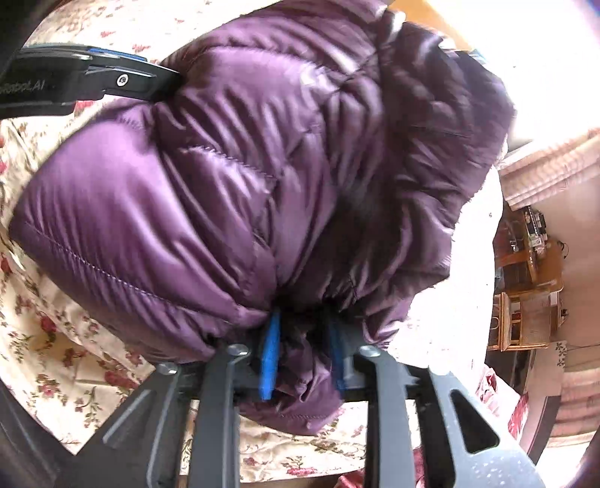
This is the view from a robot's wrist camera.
1. Out of the spot at pixel column 461, row 268 and the spot at pixel column 321, row 379, which is closer in?
The spot at pixel column 321, row 379
2. What's the z-distance of the spot at pixel column 405, row 180 from the camera?
2.6 inches
3. Determine the additional camera distance of the spot at pixel column 461, row 256 over the spot at pixel column 201, row 314.
9.0 inches
4. I want to know how far the spot at pixel column 345, row 366 is from the spot at pixel column 326, row 198.
2.2 inches
